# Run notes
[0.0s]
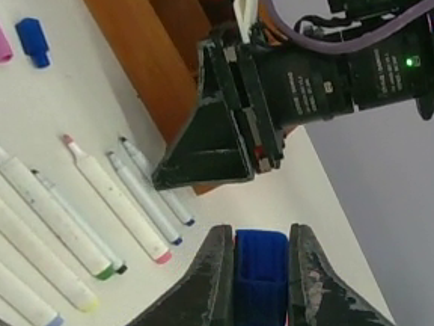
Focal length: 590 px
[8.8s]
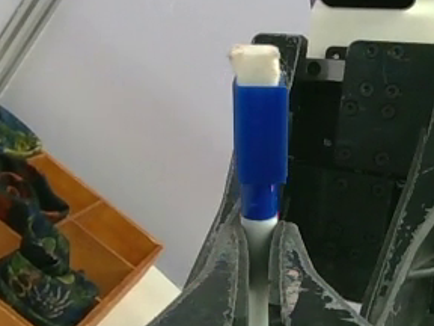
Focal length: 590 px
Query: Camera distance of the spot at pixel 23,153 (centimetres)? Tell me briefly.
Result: About 63.2 cm.
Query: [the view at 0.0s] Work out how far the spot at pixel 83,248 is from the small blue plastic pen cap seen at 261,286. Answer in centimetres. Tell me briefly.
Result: Best guess: 25.8 cm.
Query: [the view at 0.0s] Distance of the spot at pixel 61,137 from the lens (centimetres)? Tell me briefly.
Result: It's 39.6 cm away.
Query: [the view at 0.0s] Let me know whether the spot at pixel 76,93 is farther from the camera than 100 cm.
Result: no
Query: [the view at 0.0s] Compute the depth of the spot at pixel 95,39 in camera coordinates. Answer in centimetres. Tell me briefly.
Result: 47.1 cm from the camera.
